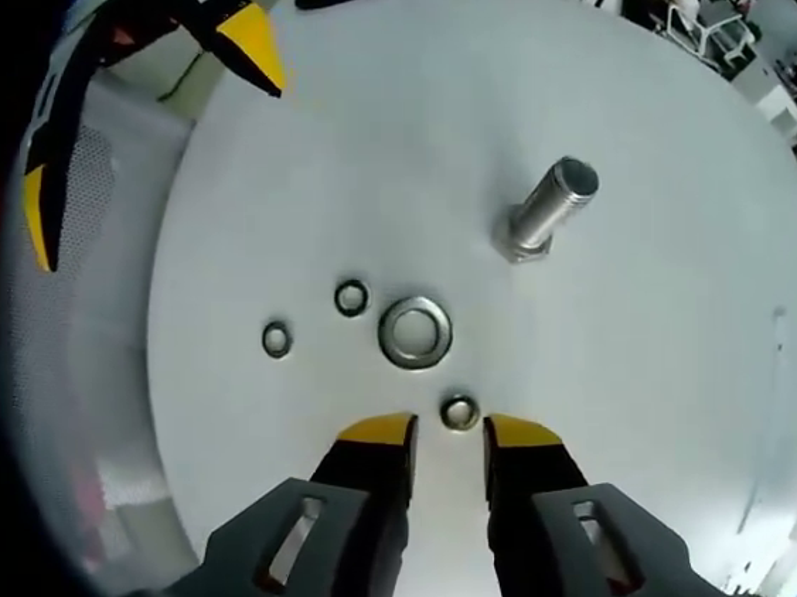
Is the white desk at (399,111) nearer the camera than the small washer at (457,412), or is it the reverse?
the small washer
